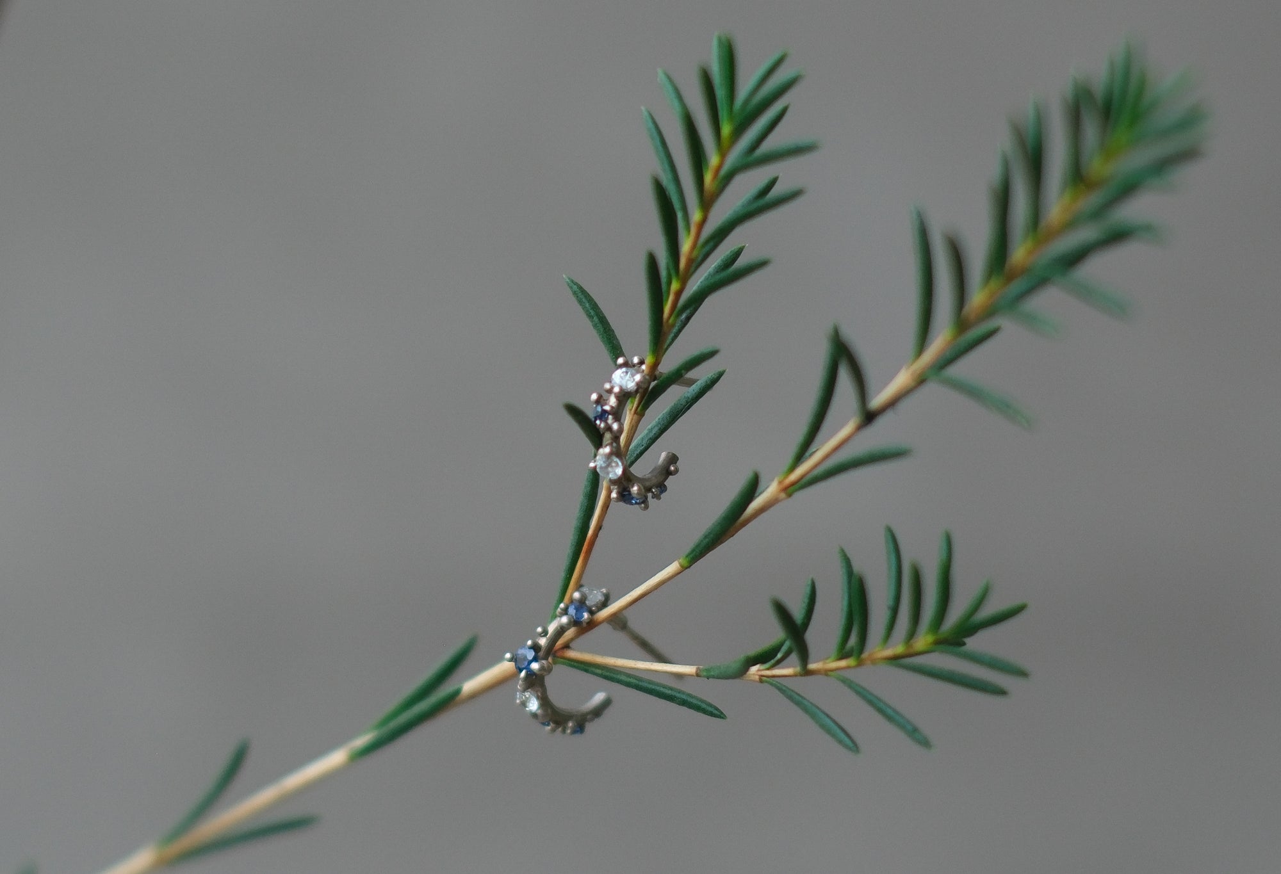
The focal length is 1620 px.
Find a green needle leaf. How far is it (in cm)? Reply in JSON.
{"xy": [645, 687], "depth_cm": 12.6}
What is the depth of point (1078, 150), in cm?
10.3
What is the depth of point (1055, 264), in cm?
10.6
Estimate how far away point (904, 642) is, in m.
0.128
